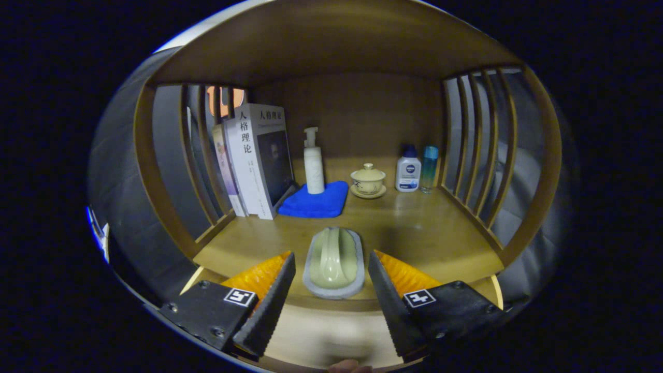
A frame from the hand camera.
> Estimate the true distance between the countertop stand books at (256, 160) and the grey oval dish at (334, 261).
~24.1 cm
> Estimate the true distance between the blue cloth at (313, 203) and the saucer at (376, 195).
~14.5 cm
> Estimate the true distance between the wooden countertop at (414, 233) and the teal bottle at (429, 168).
~21.1 cm
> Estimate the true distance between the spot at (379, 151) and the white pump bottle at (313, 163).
~17.3 cm
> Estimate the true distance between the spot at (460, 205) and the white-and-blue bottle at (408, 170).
~16.6 cm
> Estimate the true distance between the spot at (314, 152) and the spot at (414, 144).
~25.9 cm
